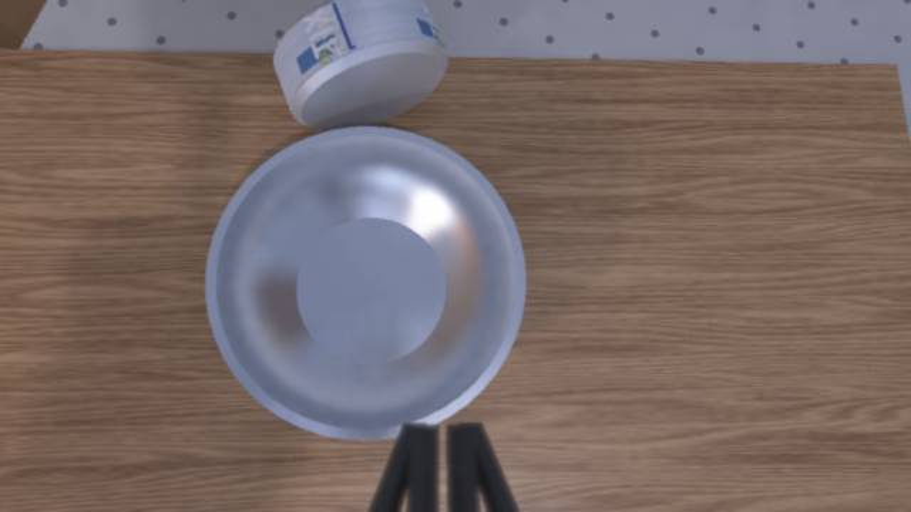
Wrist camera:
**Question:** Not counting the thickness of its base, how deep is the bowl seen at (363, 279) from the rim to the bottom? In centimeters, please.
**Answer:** 4.2 cm

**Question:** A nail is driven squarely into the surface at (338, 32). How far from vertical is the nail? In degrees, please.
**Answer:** 14 degrees

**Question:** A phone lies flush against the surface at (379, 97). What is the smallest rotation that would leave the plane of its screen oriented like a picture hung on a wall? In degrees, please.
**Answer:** 0 degrees

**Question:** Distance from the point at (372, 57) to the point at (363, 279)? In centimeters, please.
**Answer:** 12.0 cm

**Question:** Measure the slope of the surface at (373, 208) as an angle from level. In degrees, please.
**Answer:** 32 degrees

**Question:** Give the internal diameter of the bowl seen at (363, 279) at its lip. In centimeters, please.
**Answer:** 14.4 cm

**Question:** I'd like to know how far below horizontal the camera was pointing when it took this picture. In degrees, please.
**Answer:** 78 degrees

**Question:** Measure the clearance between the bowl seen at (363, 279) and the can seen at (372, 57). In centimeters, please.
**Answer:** 1.2 cm

